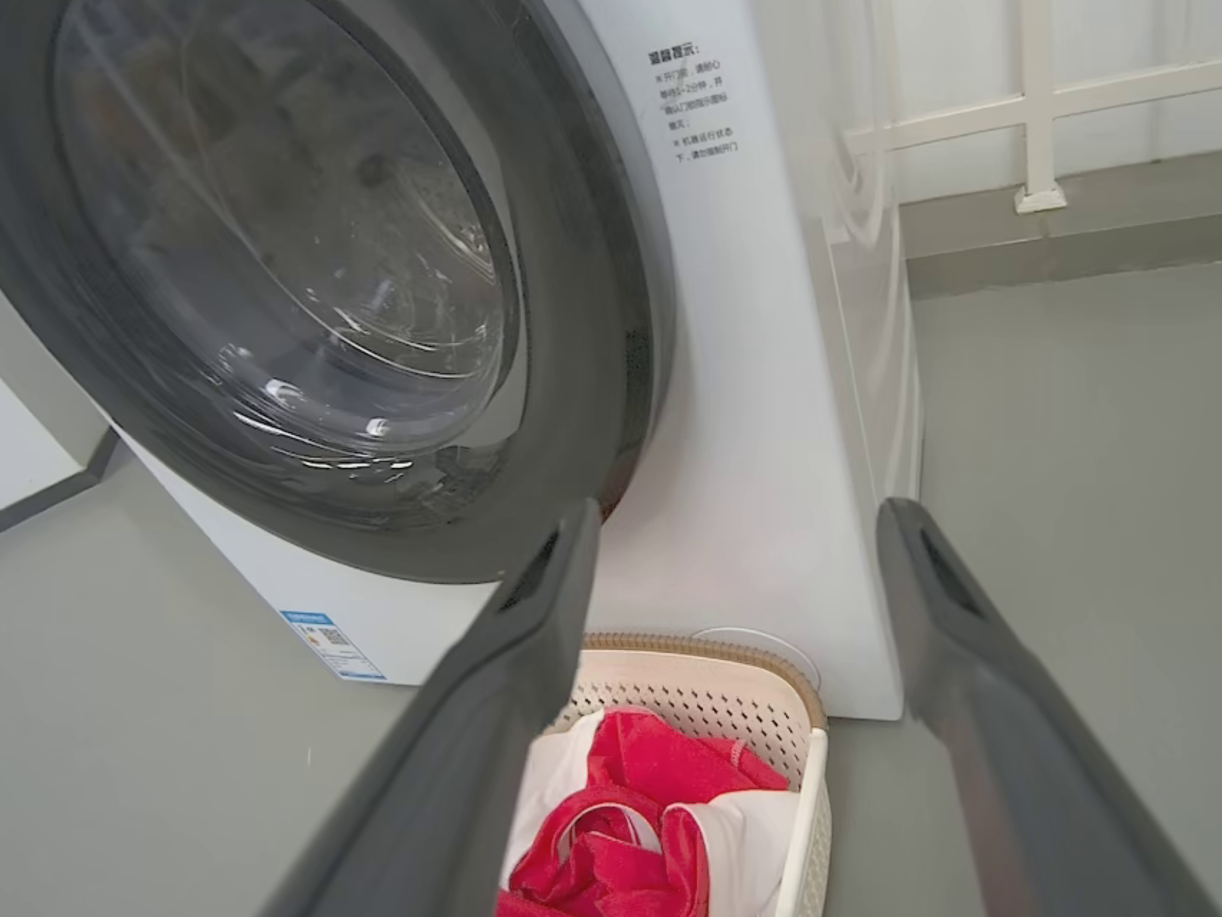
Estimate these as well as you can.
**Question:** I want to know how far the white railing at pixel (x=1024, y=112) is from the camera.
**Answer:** 1142 millimetres from the camera.

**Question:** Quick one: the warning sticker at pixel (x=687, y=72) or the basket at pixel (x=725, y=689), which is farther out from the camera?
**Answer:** The basket, I'd say.

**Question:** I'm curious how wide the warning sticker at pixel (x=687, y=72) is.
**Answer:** Approximately 33 millimetres.

